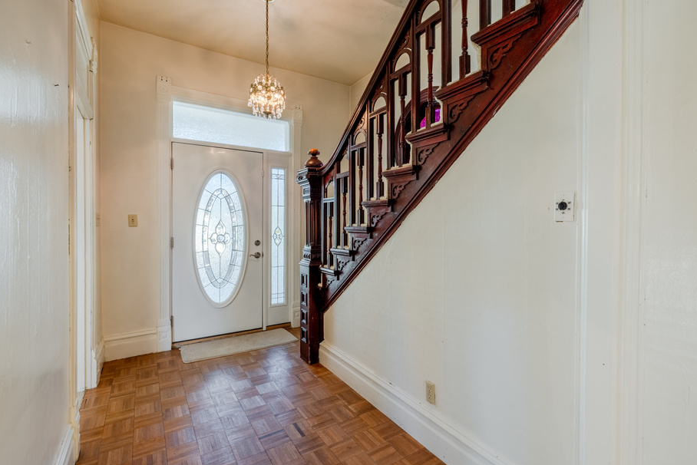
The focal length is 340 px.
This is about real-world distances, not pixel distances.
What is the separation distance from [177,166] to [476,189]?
2960mm

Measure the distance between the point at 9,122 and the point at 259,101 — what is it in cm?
197

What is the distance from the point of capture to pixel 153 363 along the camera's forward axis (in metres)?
2.96

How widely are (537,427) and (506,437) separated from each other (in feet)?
0.56

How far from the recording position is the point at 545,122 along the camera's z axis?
118 centimetres

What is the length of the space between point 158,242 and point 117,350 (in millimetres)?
988

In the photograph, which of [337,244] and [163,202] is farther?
[163,202]

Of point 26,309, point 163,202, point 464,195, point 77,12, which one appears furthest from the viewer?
point 163,202

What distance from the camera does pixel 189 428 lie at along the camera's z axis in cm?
199

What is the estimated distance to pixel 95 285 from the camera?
270 centimetres

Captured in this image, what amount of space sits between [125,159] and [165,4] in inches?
52.2

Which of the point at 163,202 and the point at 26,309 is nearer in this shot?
the point at 26,309

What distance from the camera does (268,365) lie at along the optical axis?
9.32 feet

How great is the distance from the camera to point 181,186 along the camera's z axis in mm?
3381

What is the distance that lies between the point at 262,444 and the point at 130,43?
347cm

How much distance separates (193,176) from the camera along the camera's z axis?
343cm

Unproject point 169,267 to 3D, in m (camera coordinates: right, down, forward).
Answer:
(-1.70, 0.33, 3.31)

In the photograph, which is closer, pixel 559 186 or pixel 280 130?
pixel 559 186

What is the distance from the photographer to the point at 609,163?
3.22ft

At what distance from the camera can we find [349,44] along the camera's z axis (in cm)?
335

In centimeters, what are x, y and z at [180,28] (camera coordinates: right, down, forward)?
(-149, -183, 309)

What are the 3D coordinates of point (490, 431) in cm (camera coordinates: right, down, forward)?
(60, 84, 140)

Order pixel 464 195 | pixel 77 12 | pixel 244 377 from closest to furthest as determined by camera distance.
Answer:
pixel 464 195, pixel 77 12, pixel 244 377
